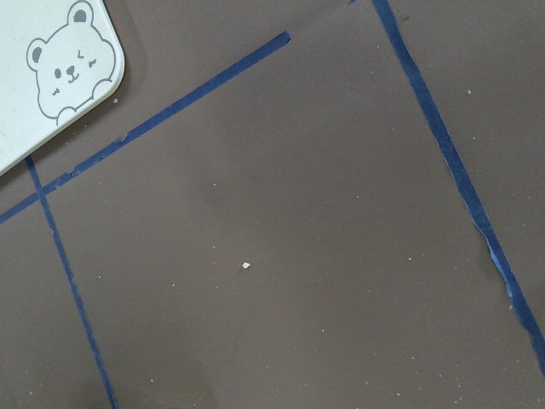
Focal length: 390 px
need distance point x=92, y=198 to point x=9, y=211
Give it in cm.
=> 13.1 cm
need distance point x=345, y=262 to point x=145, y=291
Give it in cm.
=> 20.5 cm
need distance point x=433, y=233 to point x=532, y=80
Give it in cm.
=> 12.2 cm
